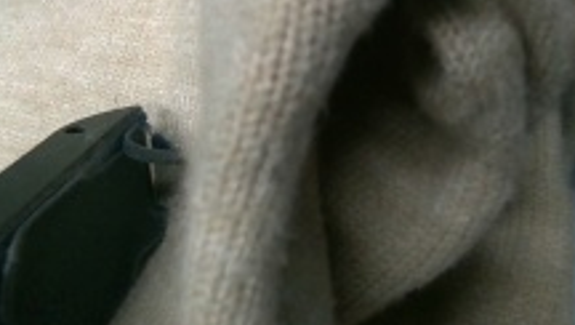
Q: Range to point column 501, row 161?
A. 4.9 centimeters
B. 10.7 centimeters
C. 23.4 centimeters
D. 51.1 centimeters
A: A. 4.9 centimeters
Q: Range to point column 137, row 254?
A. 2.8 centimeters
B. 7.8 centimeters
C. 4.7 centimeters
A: B. 7.8 centimeters
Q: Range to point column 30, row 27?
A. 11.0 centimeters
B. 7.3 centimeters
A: A. 11.0 centimeters
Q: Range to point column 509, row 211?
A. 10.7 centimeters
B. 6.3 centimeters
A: B. 6.3 centimeters
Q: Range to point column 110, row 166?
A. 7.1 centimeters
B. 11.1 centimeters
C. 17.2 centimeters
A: A. 7.1 centimeters
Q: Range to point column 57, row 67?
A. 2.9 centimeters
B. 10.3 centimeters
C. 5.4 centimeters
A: B. 10.3 centimeters
